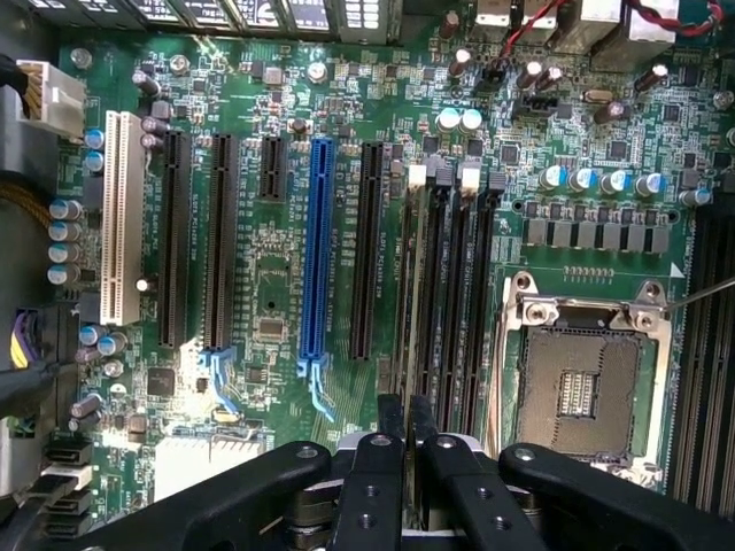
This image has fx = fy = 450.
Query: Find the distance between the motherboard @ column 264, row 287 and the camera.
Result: 19.4 centimetres.
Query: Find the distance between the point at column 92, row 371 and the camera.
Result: 19.7 centimetres.
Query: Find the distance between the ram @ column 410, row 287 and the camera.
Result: 19.1 centimetres.
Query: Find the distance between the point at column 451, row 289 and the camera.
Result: 19.1 centimetres.
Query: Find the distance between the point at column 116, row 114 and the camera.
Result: 17.5 centimetres.
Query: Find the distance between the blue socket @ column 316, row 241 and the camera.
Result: 18.3 centimetres.
